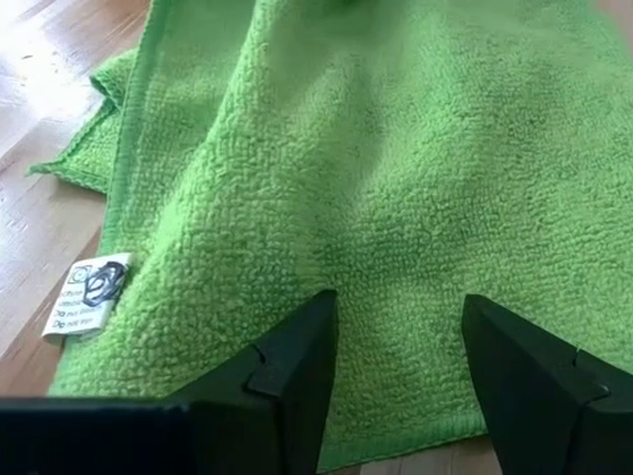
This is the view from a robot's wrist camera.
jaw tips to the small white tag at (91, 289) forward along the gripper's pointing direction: 0.6 centimeters
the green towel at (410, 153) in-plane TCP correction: right: 0.3 centimeters / up: 3.5 centimeters
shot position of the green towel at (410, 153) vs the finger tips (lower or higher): higher
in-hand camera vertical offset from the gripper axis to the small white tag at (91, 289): up: 0.5 centimeters
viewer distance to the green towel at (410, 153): 13.9 centimeters
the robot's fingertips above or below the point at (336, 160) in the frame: below
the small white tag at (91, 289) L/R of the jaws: left
